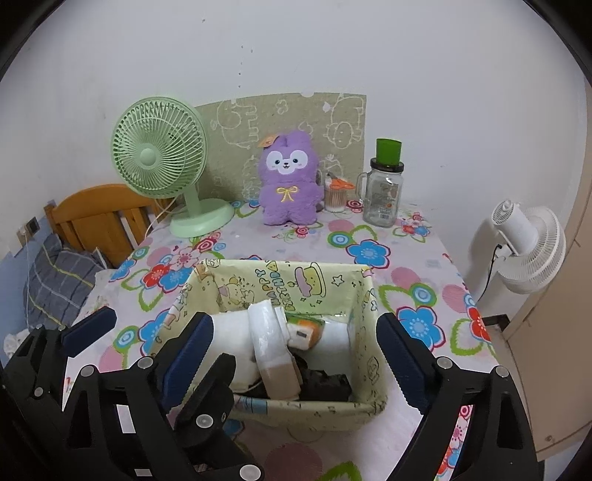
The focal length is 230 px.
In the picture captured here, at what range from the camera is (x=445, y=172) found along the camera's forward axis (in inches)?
19.81

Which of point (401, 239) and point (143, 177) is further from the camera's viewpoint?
point (401, 239)

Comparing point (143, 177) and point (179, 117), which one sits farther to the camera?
point (143, 177)

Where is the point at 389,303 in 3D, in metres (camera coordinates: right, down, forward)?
(0.139, 0.073, 0.308)

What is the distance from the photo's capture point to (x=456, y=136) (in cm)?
43.5

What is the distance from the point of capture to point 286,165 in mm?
458

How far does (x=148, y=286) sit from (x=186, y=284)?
0.686 feet

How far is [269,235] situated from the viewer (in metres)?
0.47

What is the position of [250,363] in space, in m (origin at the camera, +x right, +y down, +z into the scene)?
(-0.038, 0.096, 0.180)

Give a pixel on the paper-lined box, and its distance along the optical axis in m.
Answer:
[365,311], 0.200 m

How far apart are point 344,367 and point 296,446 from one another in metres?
0.11

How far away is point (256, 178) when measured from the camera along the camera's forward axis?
1.906 ft

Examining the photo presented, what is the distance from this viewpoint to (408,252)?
0.40m

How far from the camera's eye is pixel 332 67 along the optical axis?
1.275ft

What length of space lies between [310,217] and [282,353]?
1.126 feet

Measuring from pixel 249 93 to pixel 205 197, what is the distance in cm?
32.2

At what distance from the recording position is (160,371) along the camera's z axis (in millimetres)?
65

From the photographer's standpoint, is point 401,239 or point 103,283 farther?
point 103,283
